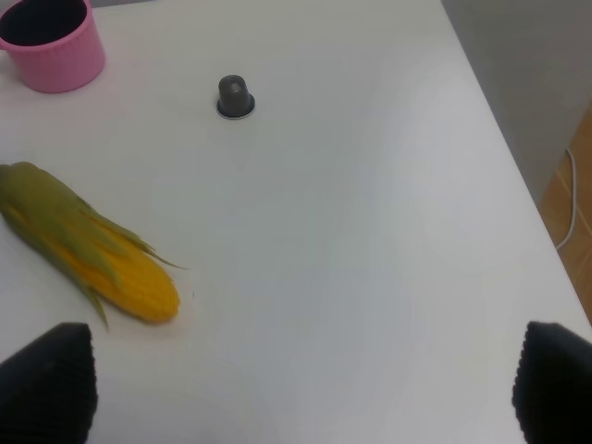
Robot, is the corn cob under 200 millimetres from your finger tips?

no

